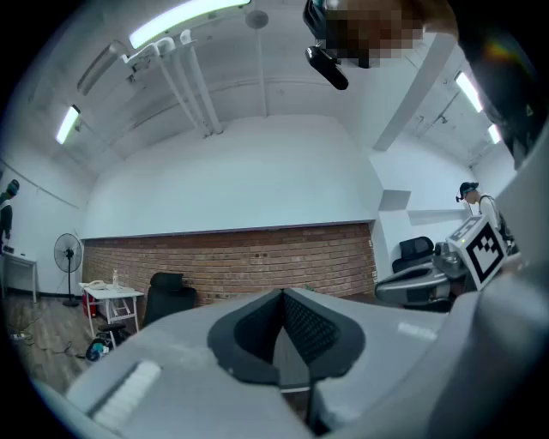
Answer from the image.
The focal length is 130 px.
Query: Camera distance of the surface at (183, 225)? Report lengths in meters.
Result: 1.057
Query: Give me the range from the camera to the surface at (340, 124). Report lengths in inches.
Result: 54.5
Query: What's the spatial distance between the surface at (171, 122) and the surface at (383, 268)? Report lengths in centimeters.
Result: 325.8
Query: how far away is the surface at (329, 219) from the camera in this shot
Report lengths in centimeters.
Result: 102.1
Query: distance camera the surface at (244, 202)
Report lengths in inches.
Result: 42.8
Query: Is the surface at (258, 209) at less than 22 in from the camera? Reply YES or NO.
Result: NO
